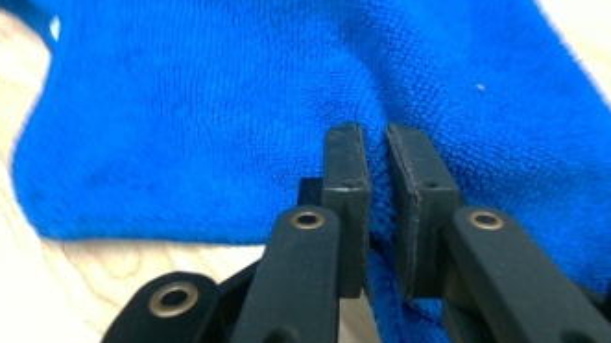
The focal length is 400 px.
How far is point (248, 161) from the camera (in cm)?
10.4
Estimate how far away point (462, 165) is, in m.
0.096
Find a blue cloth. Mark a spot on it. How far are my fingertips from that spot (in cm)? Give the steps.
Where the fingertips would meet: at (368, 154), depth ~ 11.2 cm
Blue cloth: at (264, 24), depth ~ 13.5 cm
Forward = object depth - fingertip depth = 13.5 - 11.2 = 2.3 cm
Right of the fingertips ~ -3.3 cm
Down from the fingertips ~ -4.2 cm
Total distance = sqrt(forward**2 + right**2 + down**2) = sqrt(2.3**2 + (-3.3)**2 + (-4.2)**2) = 5.8 cm
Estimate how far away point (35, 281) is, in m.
0.109
